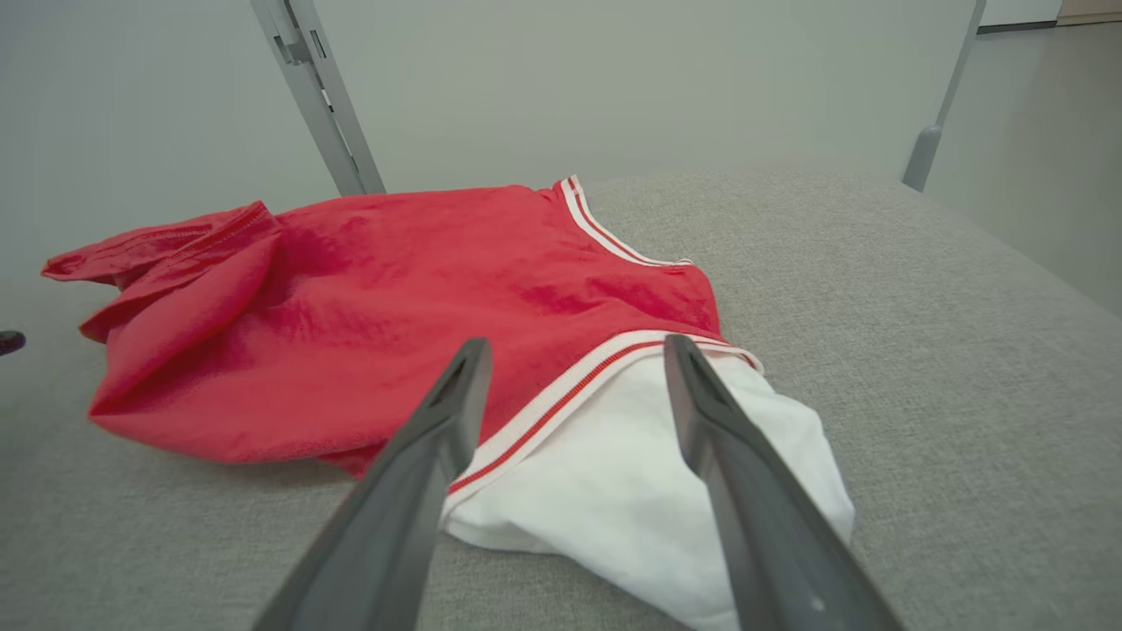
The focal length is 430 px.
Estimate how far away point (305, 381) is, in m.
0.203
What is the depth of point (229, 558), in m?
0.160
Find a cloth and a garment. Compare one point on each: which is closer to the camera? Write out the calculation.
Cloth: pixel (601, 500), depth ≈ 13.6 cm
Garment: pixel (286, 325), depth ≈ 23.5 cm
Depths: 13.6 < 23.5
Closer to the camera: cloth
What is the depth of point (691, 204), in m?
0.337
